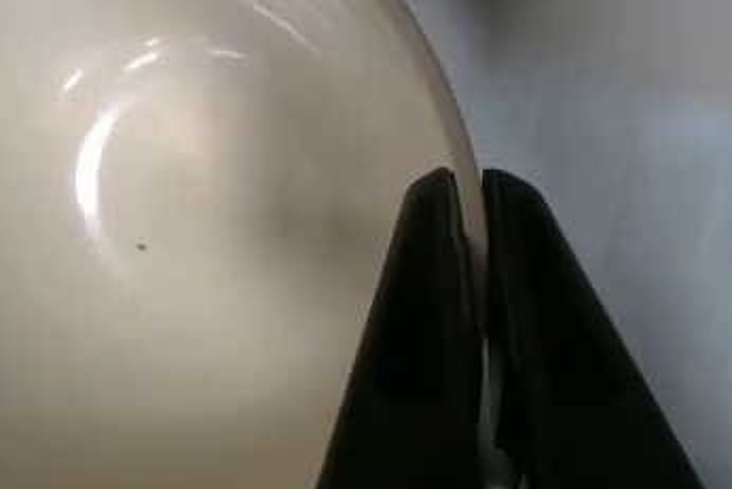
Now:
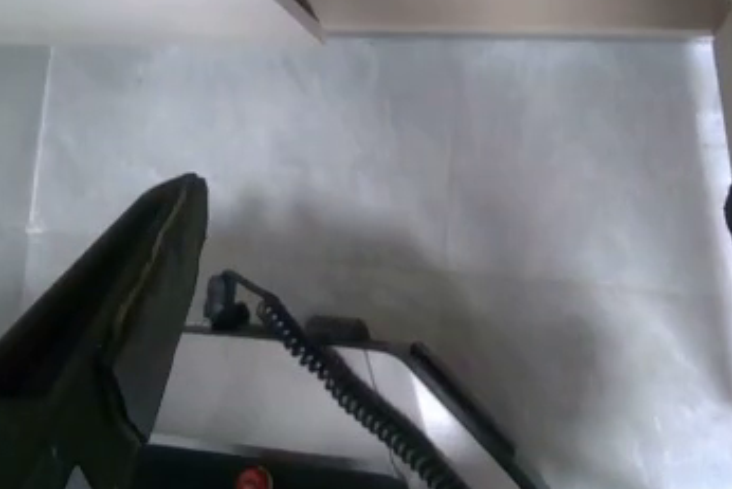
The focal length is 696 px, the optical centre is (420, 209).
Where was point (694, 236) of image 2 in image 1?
out of view
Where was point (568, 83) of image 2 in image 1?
out of view
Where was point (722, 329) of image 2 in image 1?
out of view
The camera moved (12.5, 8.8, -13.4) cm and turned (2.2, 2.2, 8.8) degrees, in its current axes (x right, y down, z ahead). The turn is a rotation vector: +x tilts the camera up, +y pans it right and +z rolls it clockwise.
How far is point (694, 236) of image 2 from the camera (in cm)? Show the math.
Match in image 1: out of view, so can't triangulate
Estimated depth ≈ 70.7 cm
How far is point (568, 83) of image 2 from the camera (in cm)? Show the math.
Match in image 1: out of view, so can't triangulate
Estimated depth ≈ 75.0 cm
